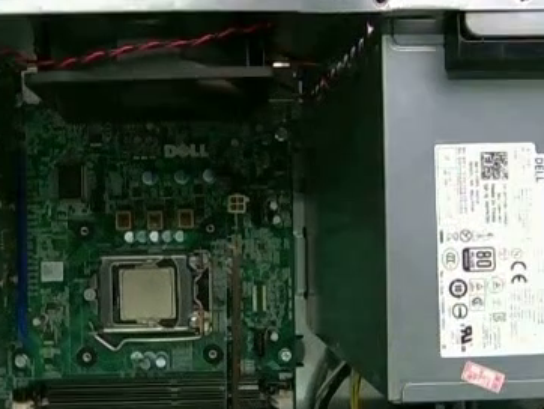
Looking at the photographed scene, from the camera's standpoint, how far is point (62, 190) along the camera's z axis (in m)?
0.340

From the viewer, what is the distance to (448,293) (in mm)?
225

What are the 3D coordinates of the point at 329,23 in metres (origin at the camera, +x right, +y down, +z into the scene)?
(0.021, -0.066, 0.223)

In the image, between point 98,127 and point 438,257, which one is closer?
point 438,257

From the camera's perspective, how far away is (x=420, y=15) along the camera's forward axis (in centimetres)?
22.0

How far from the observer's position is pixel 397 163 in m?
0.224

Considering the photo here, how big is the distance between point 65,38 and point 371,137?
121mm

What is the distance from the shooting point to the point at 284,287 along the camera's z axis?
0.360 m

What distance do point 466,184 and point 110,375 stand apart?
229 mm

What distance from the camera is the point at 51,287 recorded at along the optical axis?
339 mm

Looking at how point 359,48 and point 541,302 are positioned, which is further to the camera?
point 359,48

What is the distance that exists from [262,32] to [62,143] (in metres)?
0.175

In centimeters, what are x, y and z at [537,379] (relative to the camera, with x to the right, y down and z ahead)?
(9.6, 6.4, 22.9)

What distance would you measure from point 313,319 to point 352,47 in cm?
16.4

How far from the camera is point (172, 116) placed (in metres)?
0.305

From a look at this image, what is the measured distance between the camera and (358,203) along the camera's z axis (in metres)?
0.257

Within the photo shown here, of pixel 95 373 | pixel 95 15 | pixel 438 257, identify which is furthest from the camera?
pixel 95 373

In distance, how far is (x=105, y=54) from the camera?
203mm

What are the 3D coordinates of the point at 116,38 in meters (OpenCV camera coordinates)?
(-0.056, -0.060, 0.209)

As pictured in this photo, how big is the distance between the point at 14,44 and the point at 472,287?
0.636ft

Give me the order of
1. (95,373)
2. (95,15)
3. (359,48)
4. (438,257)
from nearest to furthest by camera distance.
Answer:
(95,15) → (438,257) → (359,48) → (95,373)

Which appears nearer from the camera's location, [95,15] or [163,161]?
[95,15]

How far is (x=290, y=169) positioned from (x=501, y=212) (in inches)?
6.06
